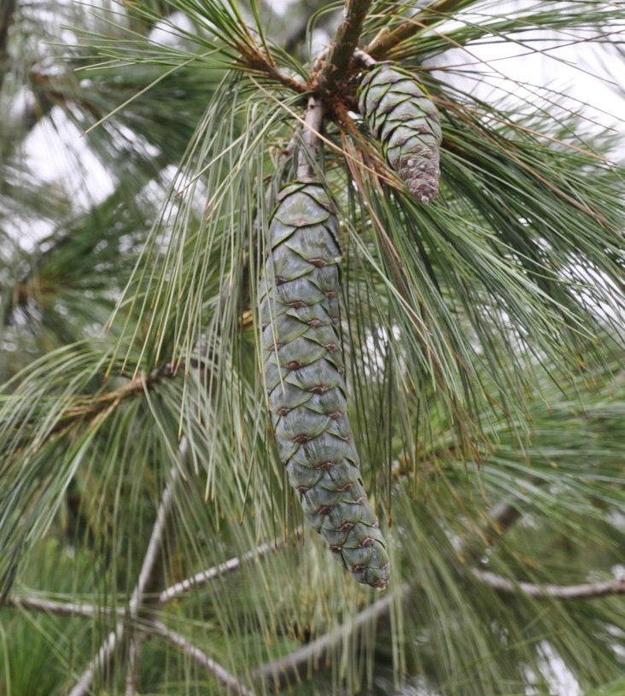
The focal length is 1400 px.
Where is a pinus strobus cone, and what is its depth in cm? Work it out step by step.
Pixel: (314, 380)
Endpoints: (283, 189), (359, 581)
Size in pixels = sqrt((359 - 283)^2 + (581 - 189)^2) = 399 px
Physical size: about 19.0 cm
Distance = focal length * physical size / size in pixels = 1400 * 19.0 / 399 = 66.7 cm
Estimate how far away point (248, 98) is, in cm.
76.5
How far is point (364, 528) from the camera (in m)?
0.649
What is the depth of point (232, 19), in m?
0.733
